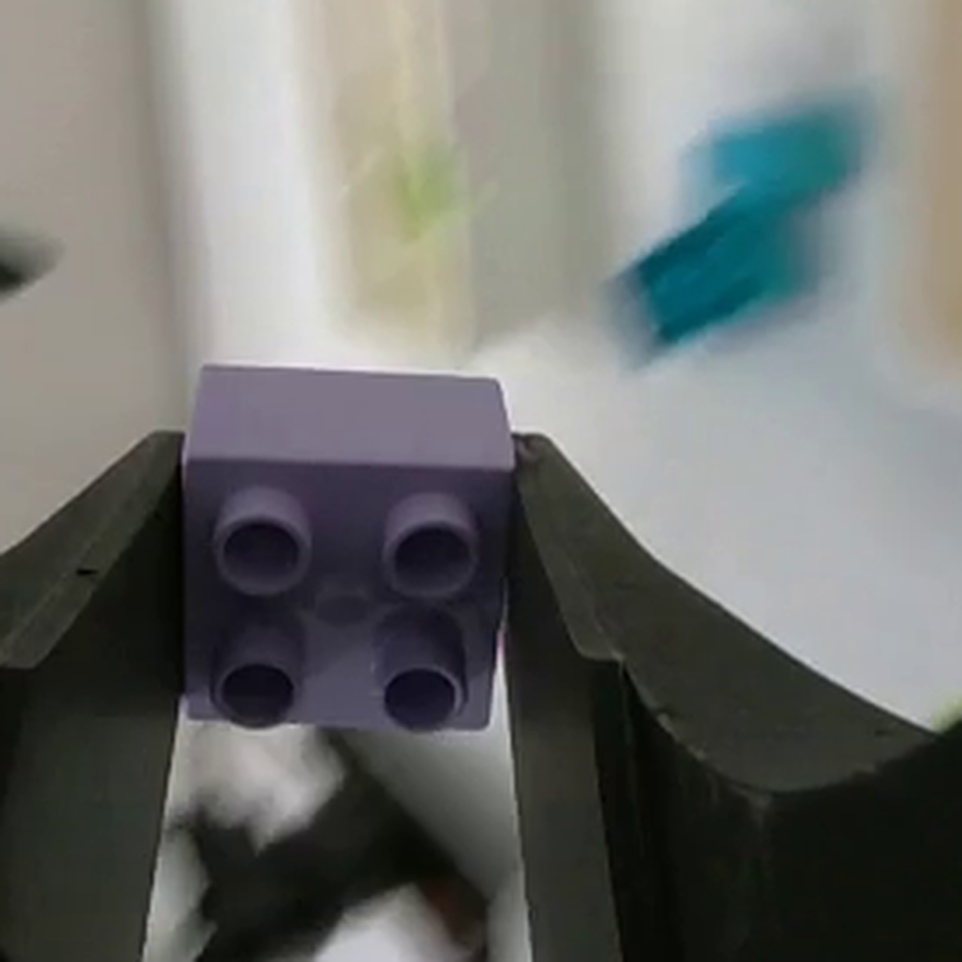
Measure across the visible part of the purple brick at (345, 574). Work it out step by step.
Actual size ≈ 3.6 cm
Endpoints: (342, 727), (350, 371)
Size in pixels = √((350 − 342)² + (727 − 371)²) = 356 px
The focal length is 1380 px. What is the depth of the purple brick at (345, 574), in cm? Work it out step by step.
Distance = focal length × actual size ÷ size in pixels = 1380 × 3.6 ÷ 356 = 14.0 cm
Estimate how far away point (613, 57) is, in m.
0.45
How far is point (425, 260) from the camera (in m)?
0.47
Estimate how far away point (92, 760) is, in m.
0.10
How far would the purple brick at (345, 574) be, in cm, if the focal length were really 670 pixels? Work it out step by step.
Distance = focal length × actual size ÷ size in pixels = 670 × 3.6 ÷ 356 = 6.8 cm
